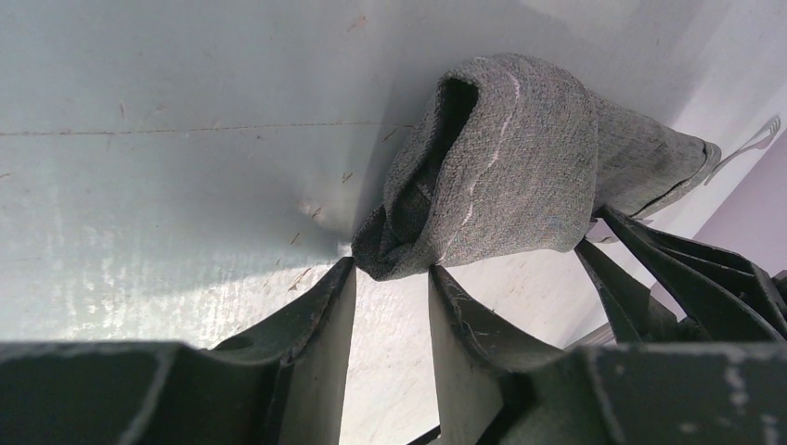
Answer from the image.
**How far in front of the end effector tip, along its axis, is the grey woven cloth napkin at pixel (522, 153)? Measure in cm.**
That'd be 2.3 cm.

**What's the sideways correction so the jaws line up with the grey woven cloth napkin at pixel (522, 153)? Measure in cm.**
Probably 4.5 cm right.

